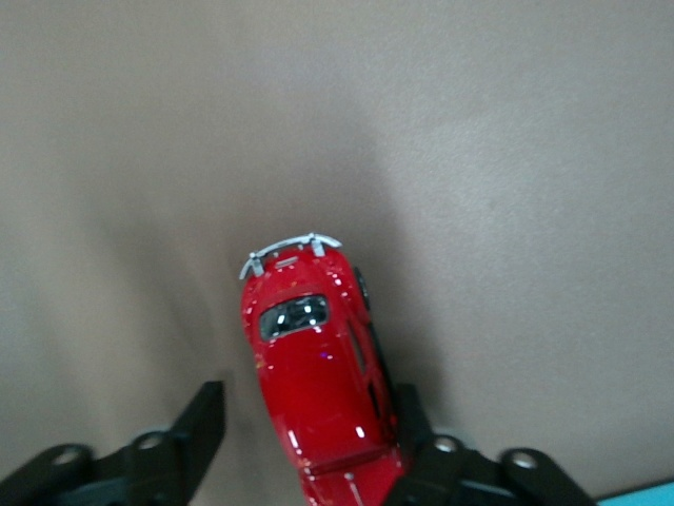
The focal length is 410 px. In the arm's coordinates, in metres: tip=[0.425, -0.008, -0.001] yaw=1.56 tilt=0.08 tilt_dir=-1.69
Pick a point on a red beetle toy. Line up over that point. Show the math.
Red beetle toy: at (316, 370)
Spot straight below the gripper: (312, 403)
Error right in the image ~ 0.006 m
Error up in the image ~ 0.027 m
Image right, in the arm's axes = (cos(yaw), sin(yaw)) = (cos(1.56), sin(1.56)) = (0.011, 1.000)
Image up, in the arm's axes = (-sin(yaw), cos(yaw)) = (-1.000, 0.011)
Move = error right * image right + error up * image up = 0.006 * (0.011, 1.000) + 0.027 * (-1.000, 0.011) = (-0.027, 0.006) m
Goal = tip + move = (0.425, -0.008) + (-0.027, 0.006) = (0.398, -0.002) m
Distance to move = sqrt((-0.027)**2 + 0.006**2) = 0.028 m
Lined up already (within 0.02 m)? 0.028 >= 0.02, so no
